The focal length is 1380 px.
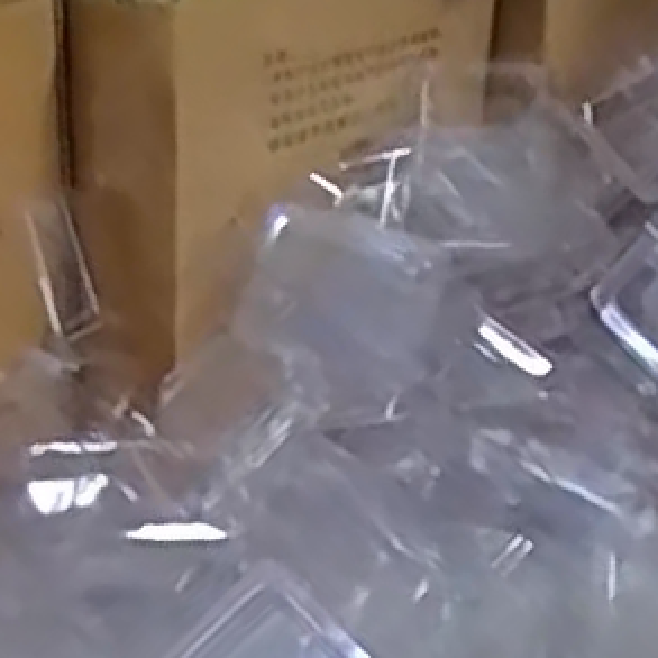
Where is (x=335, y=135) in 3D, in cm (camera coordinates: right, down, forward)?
(0.4, -10.5, 74.3)

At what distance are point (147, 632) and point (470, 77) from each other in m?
0.431

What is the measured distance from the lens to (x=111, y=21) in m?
0.664

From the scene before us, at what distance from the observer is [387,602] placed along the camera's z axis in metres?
0.551

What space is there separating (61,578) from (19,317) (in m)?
0.142

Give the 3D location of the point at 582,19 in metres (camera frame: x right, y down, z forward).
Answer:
(0.157, -0.192, 0.851)

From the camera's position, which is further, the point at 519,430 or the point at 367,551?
the point at 519,430

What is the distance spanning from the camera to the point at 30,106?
2.142ft

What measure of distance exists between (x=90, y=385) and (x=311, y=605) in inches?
8.31

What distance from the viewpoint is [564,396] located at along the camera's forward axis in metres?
0.702

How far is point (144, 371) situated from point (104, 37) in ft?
0.549

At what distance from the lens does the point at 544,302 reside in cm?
70.1

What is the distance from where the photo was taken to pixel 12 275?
2.217 ft

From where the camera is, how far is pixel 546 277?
700mm

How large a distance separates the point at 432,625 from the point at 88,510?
174 millimetres

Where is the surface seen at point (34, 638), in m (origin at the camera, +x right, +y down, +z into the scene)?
(-0.124, 0.129, 0.585)

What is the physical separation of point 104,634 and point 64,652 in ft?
0.065

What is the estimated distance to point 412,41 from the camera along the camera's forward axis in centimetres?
78.1

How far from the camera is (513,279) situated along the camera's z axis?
695 millimetres

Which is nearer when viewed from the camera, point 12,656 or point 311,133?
point 12,656
